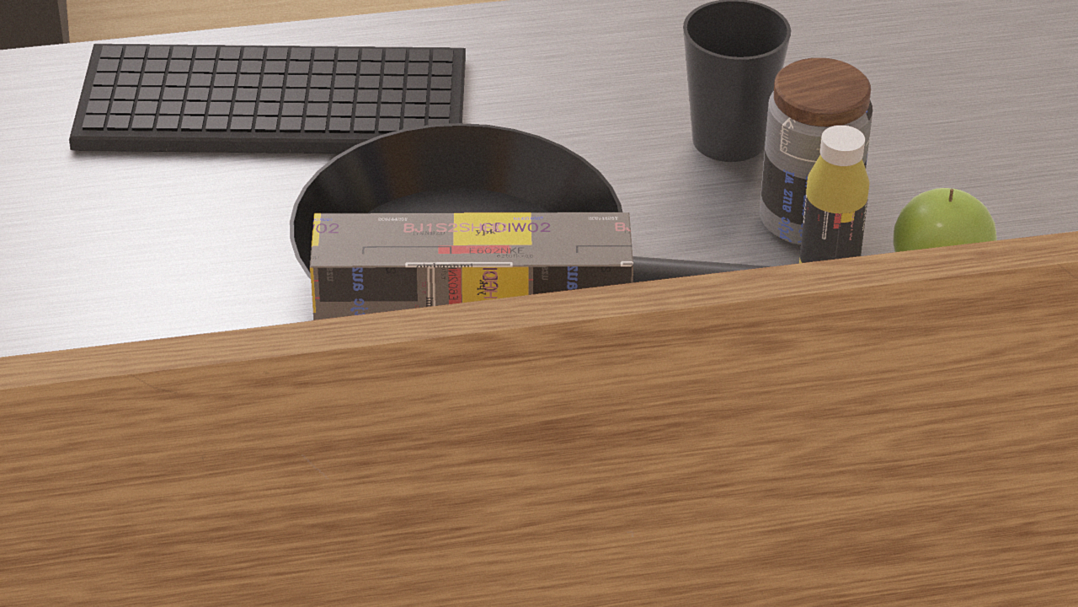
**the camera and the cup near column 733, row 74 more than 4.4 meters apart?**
no

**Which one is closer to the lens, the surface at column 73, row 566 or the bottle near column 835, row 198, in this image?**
surface at column 73, row 566

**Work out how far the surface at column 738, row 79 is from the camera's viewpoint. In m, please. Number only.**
1.81

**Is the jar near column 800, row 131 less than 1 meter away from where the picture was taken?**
no

